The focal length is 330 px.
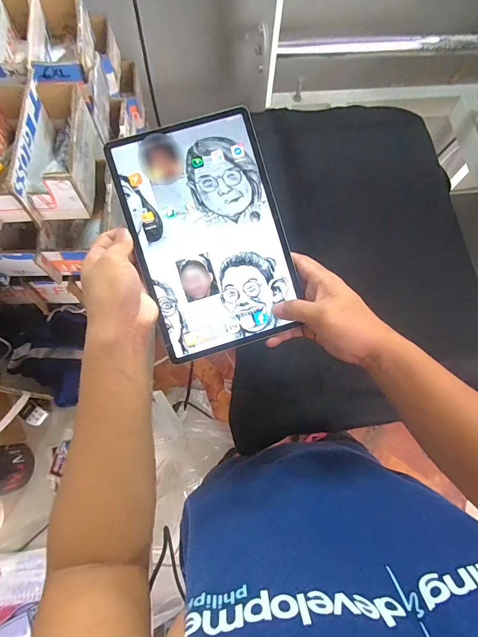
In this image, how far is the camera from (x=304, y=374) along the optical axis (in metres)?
0.508

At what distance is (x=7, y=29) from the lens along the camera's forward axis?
0.506 meters

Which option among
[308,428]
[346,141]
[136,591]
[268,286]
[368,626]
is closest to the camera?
[368,626]

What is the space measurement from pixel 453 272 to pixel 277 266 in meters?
0.385

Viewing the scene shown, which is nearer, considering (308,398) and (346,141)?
(308,398)

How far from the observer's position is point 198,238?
1.200 feet

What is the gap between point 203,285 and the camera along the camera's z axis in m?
0.367

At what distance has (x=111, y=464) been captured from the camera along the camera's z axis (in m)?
0.294

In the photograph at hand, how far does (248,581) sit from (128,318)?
223mm

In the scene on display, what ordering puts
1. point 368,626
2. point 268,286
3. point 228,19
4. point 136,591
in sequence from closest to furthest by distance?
point 368,626
point 136,591
point 268,286
point 228,19

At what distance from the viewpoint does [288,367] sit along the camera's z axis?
511 mm

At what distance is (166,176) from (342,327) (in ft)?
0.803

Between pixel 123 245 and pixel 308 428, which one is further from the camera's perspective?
pixel 308 428

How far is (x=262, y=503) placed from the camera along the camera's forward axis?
1.120 feet

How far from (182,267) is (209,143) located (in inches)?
5.43

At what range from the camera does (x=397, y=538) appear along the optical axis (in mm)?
240

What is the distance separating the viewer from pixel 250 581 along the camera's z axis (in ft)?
0.679

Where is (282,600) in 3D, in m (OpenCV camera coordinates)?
(0.024, 0.158, 0.187)

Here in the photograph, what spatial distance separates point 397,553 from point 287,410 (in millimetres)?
282

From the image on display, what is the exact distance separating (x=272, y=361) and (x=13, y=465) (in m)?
0.438

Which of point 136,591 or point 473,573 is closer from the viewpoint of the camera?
point 473,573

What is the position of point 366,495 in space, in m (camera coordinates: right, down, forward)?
(0.118, 0.163, 0.307)

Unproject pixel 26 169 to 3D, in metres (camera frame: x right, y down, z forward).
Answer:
(-0.254, -0.179, 0.401)
